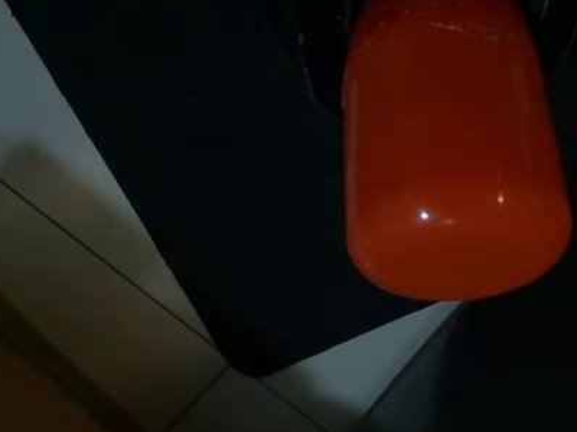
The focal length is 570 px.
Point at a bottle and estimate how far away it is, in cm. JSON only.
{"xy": [459, 206], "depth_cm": 6.3}
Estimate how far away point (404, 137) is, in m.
0.065
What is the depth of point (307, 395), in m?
0.839
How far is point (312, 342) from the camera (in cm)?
81.1
